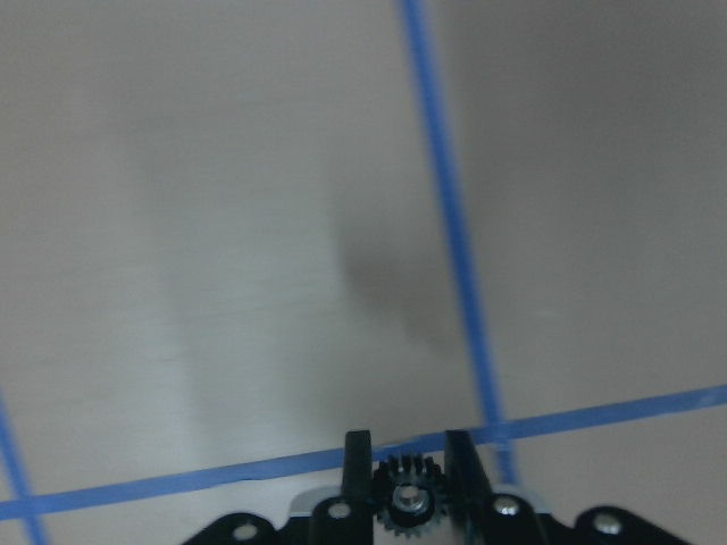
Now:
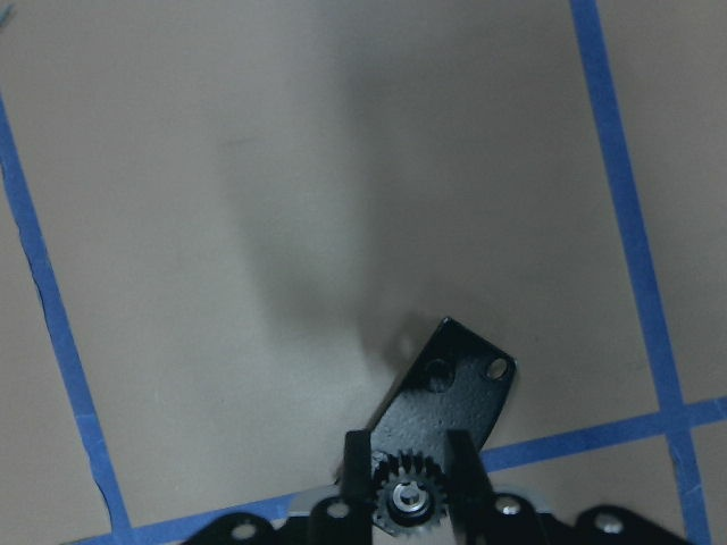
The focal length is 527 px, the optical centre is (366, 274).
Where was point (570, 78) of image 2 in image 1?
out of view
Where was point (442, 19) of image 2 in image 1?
out of view
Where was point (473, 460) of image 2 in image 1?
on the gripper
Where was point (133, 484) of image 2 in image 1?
out of view
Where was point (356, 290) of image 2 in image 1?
out of view
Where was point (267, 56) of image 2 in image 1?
out of view
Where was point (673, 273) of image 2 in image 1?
[10, 390]
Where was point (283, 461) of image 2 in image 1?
out of view
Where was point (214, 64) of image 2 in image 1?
out of view
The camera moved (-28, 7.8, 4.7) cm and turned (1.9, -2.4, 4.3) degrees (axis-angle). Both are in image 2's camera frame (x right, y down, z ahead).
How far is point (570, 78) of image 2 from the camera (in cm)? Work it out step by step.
Same point in image 1: out of view, so can't triangulate
Estimated depth ≈ 20.5 cm
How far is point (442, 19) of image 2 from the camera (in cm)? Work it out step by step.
Same point in image 1: out of view, so can't triangulate
Estimated depth ≈ 20.4 cm
